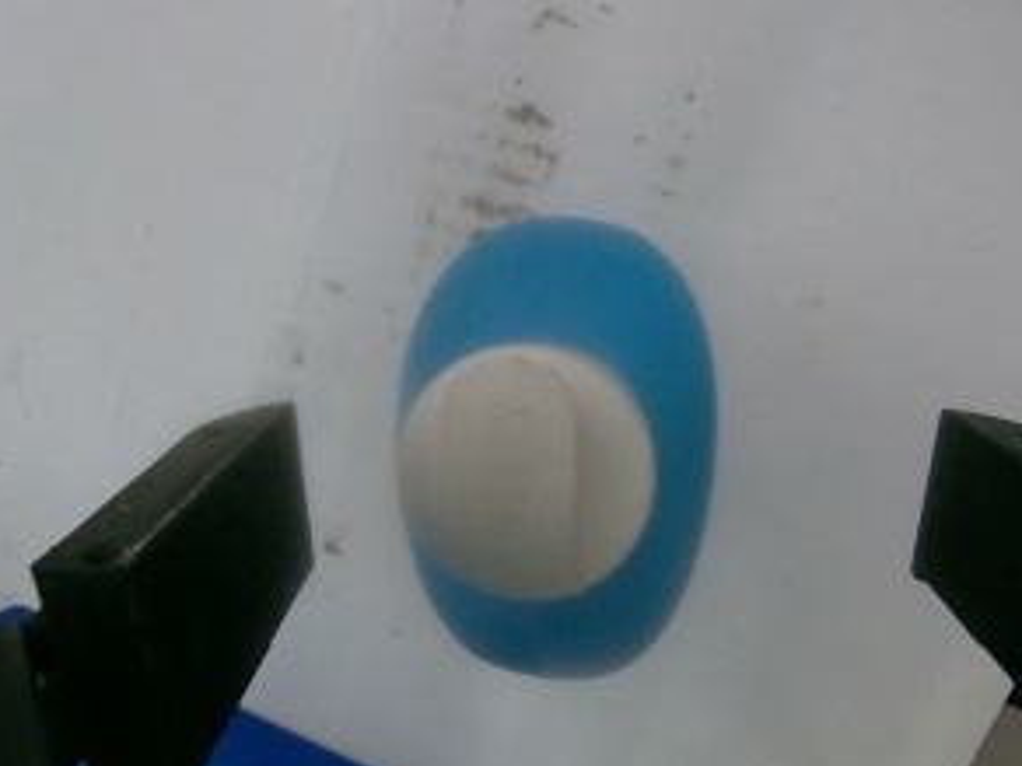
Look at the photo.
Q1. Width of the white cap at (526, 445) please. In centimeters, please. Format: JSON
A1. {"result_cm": 3.0}

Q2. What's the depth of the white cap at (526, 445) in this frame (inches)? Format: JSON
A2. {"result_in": 3.3}

